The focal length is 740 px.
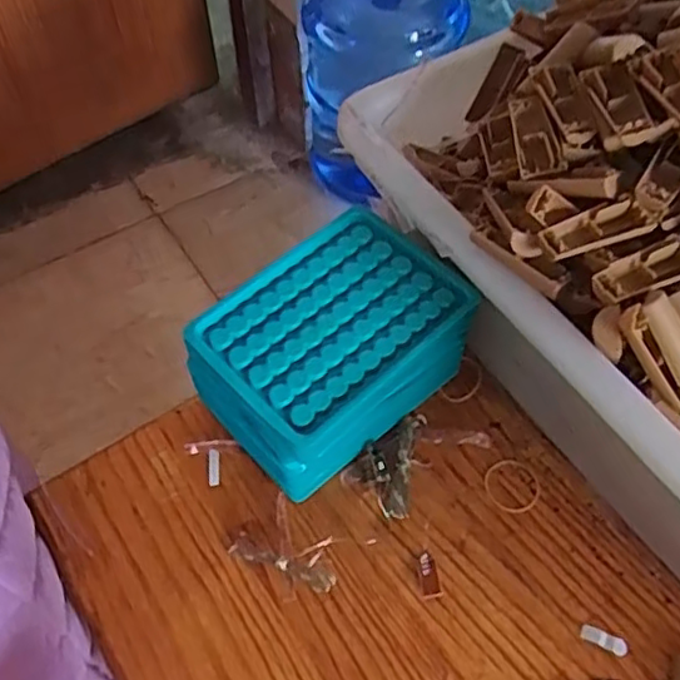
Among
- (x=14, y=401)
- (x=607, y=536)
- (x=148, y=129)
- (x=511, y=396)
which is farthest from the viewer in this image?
(x=148, y=129)

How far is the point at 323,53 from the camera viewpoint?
1.114 meters

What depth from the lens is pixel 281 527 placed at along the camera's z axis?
40.2cm

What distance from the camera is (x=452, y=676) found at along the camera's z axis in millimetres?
357

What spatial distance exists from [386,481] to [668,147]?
0.713ft

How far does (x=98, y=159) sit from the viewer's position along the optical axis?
127.5 centimetres

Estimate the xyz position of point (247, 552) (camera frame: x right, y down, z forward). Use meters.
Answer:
(-0.049, 0.113, 0.389)

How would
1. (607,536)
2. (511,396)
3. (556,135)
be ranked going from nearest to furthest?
(556,135) → (607,536) → (511,396)

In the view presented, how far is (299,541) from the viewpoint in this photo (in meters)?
0.397

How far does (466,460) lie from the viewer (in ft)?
1.381

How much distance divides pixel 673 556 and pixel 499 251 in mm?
189

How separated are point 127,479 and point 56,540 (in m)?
0.048

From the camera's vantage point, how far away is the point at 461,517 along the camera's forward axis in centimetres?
40.4

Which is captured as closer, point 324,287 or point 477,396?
point 324,287

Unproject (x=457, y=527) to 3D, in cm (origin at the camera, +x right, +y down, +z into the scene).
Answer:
(6.4, 10.2, 40.0)

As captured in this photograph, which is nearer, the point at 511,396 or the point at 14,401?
the point at 511,396

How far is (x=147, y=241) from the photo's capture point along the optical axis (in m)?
1.213

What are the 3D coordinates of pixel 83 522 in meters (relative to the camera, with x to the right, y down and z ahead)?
(-0.141, 0.101, 0.404)

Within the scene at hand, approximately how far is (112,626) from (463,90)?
13.67 inches

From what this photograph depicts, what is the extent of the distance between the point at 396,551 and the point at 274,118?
1.046 m

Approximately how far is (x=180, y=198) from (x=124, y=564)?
0.935 metres

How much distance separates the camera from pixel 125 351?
1.132 metres

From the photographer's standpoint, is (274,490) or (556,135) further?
(274,490)
